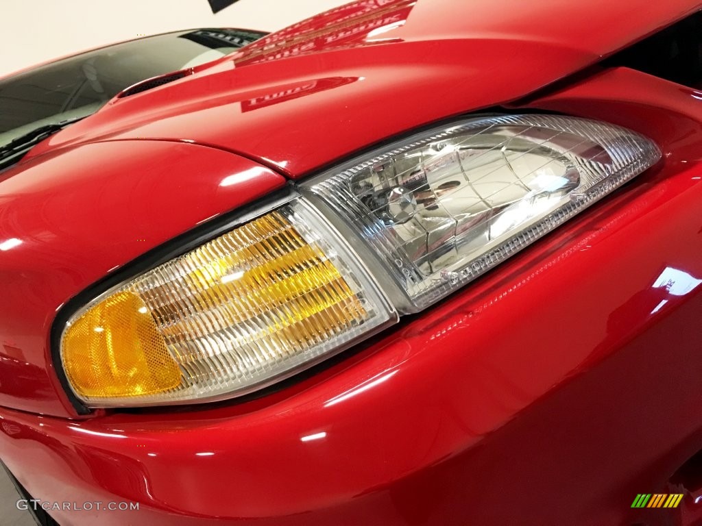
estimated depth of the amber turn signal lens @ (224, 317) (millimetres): 684
